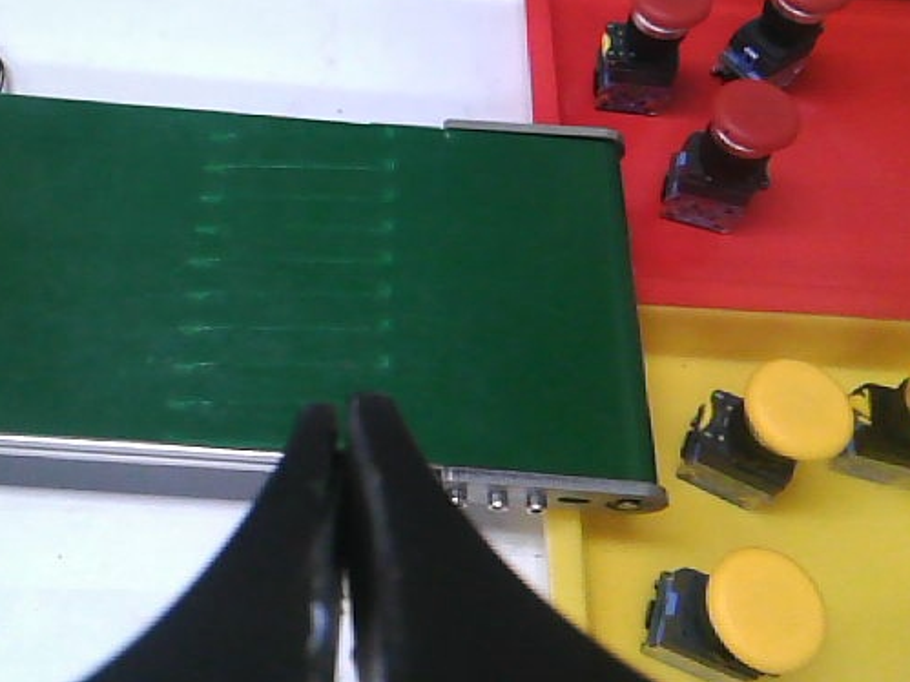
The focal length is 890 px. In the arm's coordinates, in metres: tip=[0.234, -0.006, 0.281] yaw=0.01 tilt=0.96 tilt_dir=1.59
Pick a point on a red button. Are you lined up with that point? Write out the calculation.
Red button: pixel (755, 113)
Where the gripper would land if lowered vertically: below the picture
Error right in the picture ≈ 0.177 m
Error up in the picture ≈ 0.215 m
Picture right, in the arm's axes = (cos(yaw), sin(yaw)) = (cos(0.01), sin(0.01)) = (1.000, 0.010)
Picture up, in the arm's axes = (-sin(yaw), cos(yaw)) = (-0.010, 1.000)
Move = error right × picture right + error up × picture up = 0.177 × (1.000, 0.010) + 0.215 × (-0.010, 1.000) = (0.175, 0.217) m
Goal = tip + move = (0.234, -0.006) + (0.175, 0.217) = (0.409, 0.211) m
Length of the move = √(0.175² + 0.217²) = 0.279 m
Lined up (within 0.02 m)? 0.279 ≥ 0.02, so no
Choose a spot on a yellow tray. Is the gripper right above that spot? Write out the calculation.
Yellow tray: pixel (858, 533)
Where the gripper would land if lowered vertically: below the picture
Error right in the picture ≈ 0.206 m
Error up in the picture ≈ 0.060 m
Picture right, in the arm's axes = (cos(yaw), sin(yaw)) = (cos(0.01), sin(0.01)) = (1.000, 0.010)
Picture up, in the arm's axes = (-sin(yaw), cos(yaw)) = (-0.010, 1.000)
Move = error right × picture right + error up × picture up = 0.206 × (1.000, 0.010) + 0.060 × (-0.010, 1.000) = (0.205, 0.062) m
Goal = tip + move = (0.234, -0.006) + (0.205, 0.062) = (0.439, 0.056) m
Length of the move = √(0.205² + 0.062²) = 0.214 m
Lined up (within 0.02 m)? 0.214 ≥ 0.02, so no
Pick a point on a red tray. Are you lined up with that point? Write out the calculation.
Red tray: pixel (832, 241)
Where the gripper would land if lowered vertically: below the picture
Error right in the picture ≈ 0.238 m
Error up in the picture ≈ 0.199 m
Picture right, in the arm's axes = (cos(yaw), sin(yaw)) = (cos(0.01), sin(0.01)) = (1.000, 0.010)
Picture up, in the arm's axes = (-sin(yaw), cos(yaw)) = (-0.010, 1.000)
Move = error right × picture right + error up × picture up = 0.238 × (1.000, 0.010) + 0.199 × (-0.010, 1.000) = (0.236, 0.201) m
Goal = tip + move = (0.234, -0.006) + (0.236, 0.201) = (0.470, 0.195) m
Length of the move = √(0.236² + 0.201²) = 0.310 m
Lined up (within 0.02 m)? 0.310 ≥ 0.02, so no
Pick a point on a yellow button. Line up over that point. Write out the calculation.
Yellow button: pixel (765, 602)
Where the gripper would land if lowered vertically: below the picture
Error right in the picture ≈ 0.128 m
Error up in the picture ≈ 0.020 m
Picture right, in the arm's axes = (cos(yaw), sin(yaw)) = (cos(0.01), sin(0.01)) = (1.000, 0.010)
Picture up, in the arm's axes = (-sin(yaw), cos(yaw)) = (-0.010, 1.000)
Move = error right × picture right + error up × picture up = 0.128 × (1.000, 0.010) + 0.020 × (-0.010, 1.000) = (0.128, 0.021) m
Goal = tip + move = (0.234, -0.006) + (0.128, 0.021) = (0.362, 0.015) m
Length of the move = √(0.128² + 0.021²) = 0.130 m
Already lined up (within 0.02 m)? 0.130 ≥ 0.02, so no
